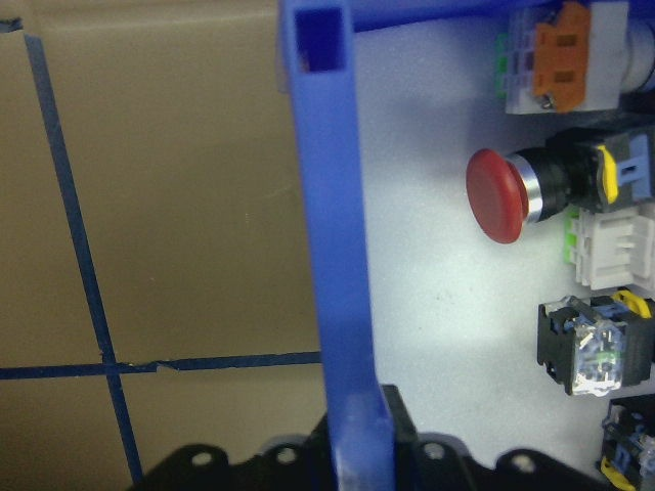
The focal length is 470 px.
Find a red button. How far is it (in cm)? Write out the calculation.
Location: (494, 184)
Endpoints: (485, 149), (508, 243)
Size in the image = √((508 - 485)² + (243 - 149)²) = 97 px
True size ≈ 3.6 cm
Depth = focal length × true size / size in the image = 470 × 3.6 / 97 = 17.4 cm
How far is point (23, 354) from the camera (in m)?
0.354
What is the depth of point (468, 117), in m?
0.184
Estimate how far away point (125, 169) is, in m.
0.311
